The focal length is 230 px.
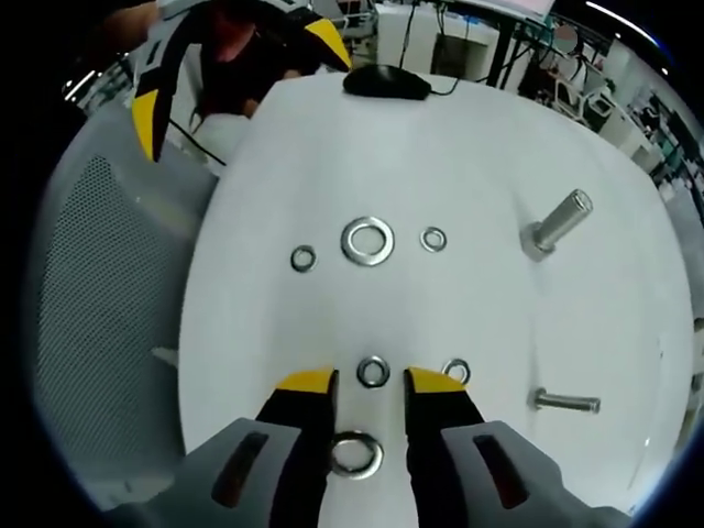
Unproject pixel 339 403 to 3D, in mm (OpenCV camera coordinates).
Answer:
(-12, 78, 119)

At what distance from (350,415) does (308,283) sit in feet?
0.283

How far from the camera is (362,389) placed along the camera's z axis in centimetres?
12.2

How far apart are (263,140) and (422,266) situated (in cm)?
20.8

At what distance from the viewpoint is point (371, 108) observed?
0.725 ft

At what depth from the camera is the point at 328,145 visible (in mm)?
196

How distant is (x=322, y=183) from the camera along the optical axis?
0.584 ft

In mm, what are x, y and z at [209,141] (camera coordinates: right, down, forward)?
(-483, -407, 548)

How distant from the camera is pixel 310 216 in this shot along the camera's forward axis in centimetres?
16.6

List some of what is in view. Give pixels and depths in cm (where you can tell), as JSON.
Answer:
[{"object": "large bolt", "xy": [556, 223], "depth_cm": 11.6}, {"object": "side small washer", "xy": [457, 373]}, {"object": "small bolt", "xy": [567, 402]}]

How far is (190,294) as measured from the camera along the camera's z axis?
0.482ft

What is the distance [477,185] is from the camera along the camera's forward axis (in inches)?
6.86

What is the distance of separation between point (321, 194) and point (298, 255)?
0.177ft

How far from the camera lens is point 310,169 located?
0.605ft

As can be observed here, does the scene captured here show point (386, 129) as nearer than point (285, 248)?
No

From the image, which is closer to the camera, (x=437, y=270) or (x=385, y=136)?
(x=437, y=270)

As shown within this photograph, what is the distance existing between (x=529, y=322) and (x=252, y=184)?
25.0 cm
